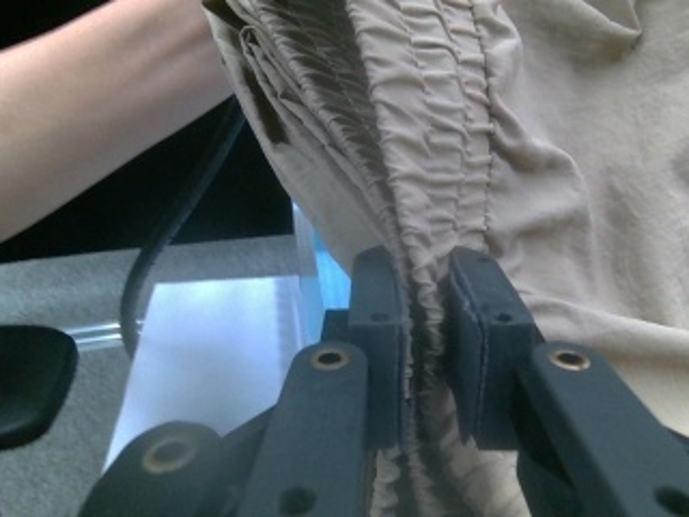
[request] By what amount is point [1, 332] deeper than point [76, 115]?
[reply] ~10.0 cm.
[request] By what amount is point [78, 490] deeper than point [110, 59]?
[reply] ~73.1 cm.
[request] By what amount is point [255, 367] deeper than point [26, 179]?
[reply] ~10.3 cm.
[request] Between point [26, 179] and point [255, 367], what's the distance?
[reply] ~18.0 cm.
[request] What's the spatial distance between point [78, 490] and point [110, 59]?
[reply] ~100.2 cm.
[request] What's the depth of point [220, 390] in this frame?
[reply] ~32.4 cm.
